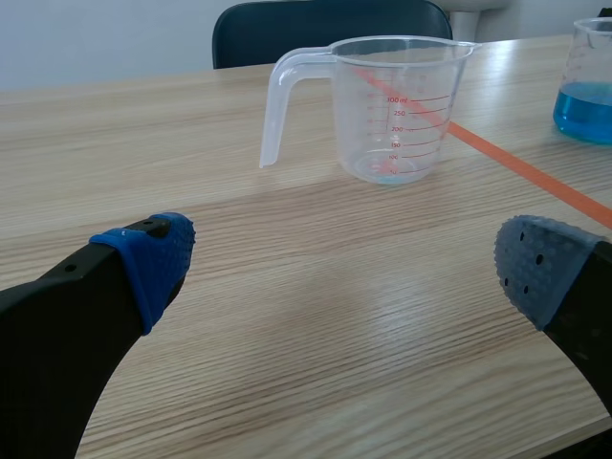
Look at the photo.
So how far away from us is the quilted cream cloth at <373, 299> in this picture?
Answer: I can't tell, because I don't see any quilted cream cloth.
How far away does the spot at pixel <473, 151> sit from the point where this was shot?
Answer: 31.8 cm
Depth reading at the spot at pixel <276, 202>?
Answer: 26.1 cm
What's the spatial distance between the spot at pixel <155, 384> and the table at <287, 362>?
Answer: 5.4 cm
